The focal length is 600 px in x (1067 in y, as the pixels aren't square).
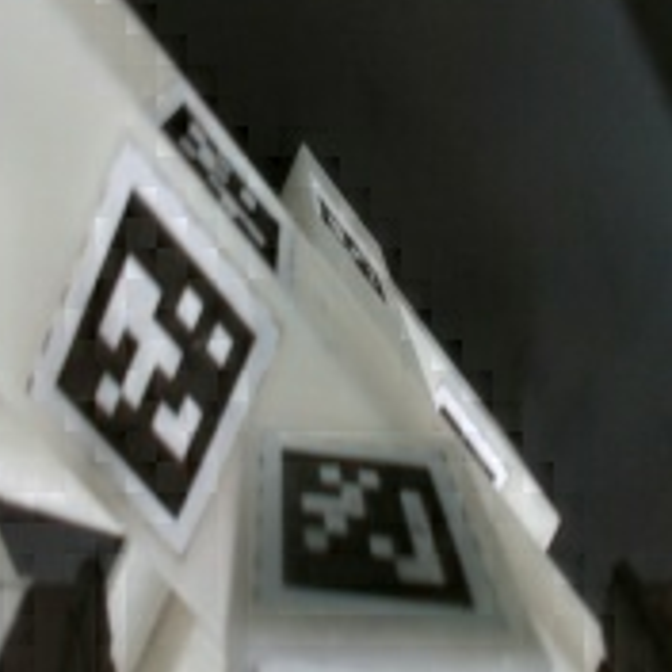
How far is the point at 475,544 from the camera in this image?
6.9 cm

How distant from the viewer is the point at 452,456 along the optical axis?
79 millimetres

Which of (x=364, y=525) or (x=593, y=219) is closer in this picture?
(x=364, y=525)

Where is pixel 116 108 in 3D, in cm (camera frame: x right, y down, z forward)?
(-2.8, -1.6, 7.6)

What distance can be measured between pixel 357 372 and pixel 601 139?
12.9 cm

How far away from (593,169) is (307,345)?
0.439 feet

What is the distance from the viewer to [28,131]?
0.07 meters

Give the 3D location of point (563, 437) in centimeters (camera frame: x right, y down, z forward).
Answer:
(7.4, 1.8, 20.1)

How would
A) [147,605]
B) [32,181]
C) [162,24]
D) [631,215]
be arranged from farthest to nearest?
[631,215], [162,24], [147,605], [32,181]

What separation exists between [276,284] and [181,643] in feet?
0.12

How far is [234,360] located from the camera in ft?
0.27

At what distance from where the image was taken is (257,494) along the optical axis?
0.07 metres

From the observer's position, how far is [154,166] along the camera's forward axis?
7.7 cm

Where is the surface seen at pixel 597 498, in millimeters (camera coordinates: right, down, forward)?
(87, 30, 205)

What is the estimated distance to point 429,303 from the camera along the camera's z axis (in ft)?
0.62

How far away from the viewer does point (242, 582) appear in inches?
2.38

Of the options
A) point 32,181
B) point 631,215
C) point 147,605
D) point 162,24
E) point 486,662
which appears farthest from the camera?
point 631,215

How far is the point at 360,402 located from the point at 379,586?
2.5 cm

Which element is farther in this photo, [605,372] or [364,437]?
[605,372]

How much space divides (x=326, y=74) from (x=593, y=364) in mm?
100

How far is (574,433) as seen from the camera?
0.658 ft

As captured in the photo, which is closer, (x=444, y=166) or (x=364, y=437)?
(x=364, y=437)

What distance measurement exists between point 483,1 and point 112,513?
135 mm
